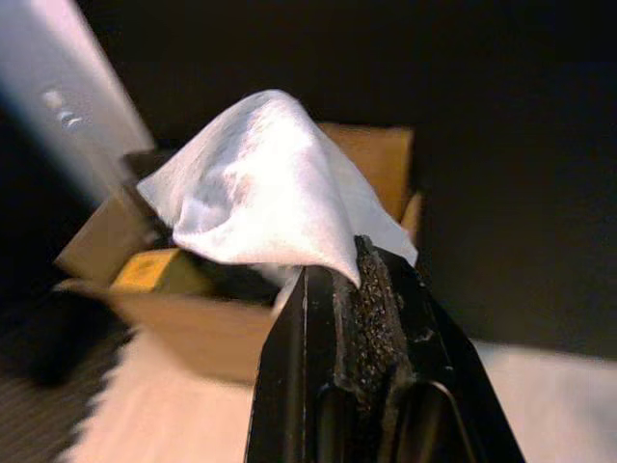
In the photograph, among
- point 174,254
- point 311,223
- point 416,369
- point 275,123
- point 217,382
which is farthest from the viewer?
point 217,382

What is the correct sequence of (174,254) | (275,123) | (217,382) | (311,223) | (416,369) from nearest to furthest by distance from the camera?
(416,369), (311,223), (275,123), (174,254), (217,382)

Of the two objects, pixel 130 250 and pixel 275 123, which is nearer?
pixel 275 123

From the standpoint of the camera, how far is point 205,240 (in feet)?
0.38

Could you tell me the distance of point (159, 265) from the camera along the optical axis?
598mm

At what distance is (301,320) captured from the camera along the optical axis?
0.07 metres

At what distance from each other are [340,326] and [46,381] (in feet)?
3.55

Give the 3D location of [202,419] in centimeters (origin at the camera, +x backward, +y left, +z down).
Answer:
(-84.7, 22.3, 41.5)

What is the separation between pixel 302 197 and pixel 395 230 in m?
0.04

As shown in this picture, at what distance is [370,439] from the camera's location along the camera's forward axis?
62 millimetres

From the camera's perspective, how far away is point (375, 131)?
1.555 feet

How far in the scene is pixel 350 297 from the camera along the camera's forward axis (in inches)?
2.86

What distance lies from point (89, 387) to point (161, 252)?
545 mm

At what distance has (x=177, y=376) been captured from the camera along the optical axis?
3.032 ft

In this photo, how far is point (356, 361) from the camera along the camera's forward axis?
0.06m

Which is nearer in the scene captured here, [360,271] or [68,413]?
[360,271]

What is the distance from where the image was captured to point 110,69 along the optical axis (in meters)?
0.54

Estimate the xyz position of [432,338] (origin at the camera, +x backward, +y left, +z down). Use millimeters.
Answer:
(-65, -21, 18)

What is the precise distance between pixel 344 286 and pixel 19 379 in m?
1.05

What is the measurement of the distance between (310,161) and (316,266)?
32 millimetres

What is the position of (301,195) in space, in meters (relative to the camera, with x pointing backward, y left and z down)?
(-0.090, 0.001, -0.007)

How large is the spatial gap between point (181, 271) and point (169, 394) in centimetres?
44.7

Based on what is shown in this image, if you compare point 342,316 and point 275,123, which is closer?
point 342,316
